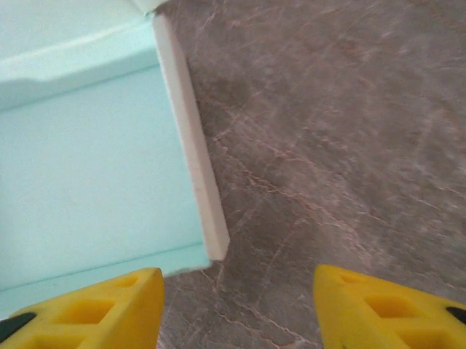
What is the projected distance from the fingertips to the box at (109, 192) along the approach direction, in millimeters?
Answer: 66 millimeters
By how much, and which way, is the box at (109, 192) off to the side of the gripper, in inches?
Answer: left: 2.7 inches
